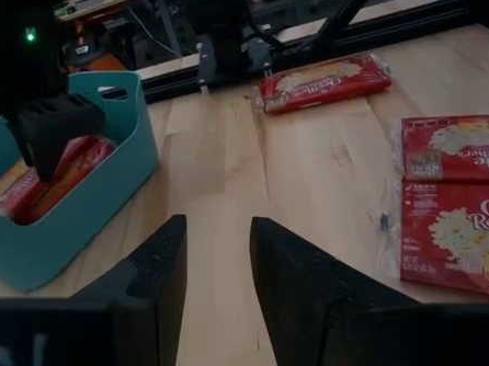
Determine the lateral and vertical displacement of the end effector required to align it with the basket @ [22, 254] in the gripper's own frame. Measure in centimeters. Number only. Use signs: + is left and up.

17.1, -13.2

